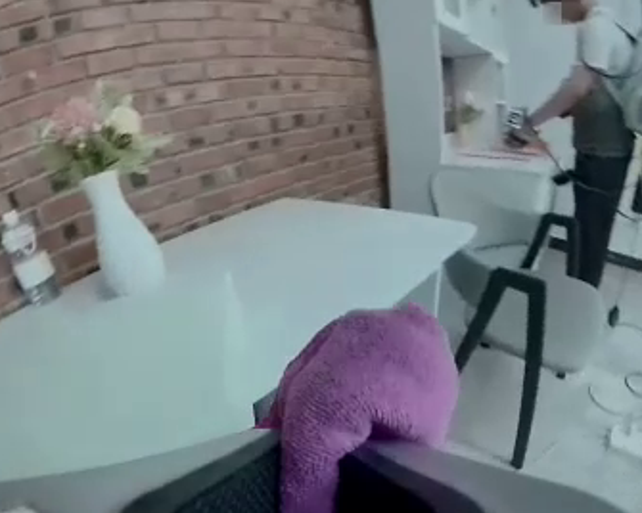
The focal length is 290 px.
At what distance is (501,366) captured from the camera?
1.008m

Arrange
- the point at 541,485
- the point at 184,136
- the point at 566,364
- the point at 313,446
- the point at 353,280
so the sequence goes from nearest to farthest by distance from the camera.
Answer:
the point at 541,485 < the point at 313,446 < the point at 353,280 < the point at 566,364 < the point at 184,136

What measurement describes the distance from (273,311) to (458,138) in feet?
5.440

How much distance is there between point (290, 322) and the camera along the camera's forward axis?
12.39 inches

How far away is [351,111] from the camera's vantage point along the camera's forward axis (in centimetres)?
109.3

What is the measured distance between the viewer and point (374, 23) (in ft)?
3.193

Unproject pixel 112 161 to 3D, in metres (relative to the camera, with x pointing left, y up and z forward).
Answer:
(0.294, 0.141, 0.350)

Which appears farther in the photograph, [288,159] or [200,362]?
[288,159]

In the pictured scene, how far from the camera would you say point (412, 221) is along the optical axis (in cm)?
56.3

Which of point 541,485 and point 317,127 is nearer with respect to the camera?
point 541,485

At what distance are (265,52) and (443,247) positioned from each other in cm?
79.7

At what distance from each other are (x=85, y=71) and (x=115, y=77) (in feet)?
0.245

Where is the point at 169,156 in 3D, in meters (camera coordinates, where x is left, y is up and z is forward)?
(0.389, 0.268, 0.687)

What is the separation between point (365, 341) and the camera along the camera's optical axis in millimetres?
99

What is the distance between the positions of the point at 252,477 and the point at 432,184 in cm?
81.4

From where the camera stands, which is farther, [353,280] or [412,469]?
[353,280]

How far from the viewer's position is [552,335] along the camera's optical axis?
610 millimetres

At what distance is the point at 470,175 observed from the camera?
2.879 ft

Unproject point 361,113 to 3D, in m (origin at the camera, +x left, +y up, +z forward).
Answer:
(-0.165, 0.582, 1.127)

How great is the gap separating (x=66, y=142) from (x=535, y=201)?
1172mm

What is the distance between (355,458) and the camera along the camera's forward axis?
7.6cm

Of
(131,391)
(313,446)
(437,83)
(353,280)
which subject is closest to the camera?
(313,446)

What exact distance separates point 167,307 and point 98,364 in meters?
0.127
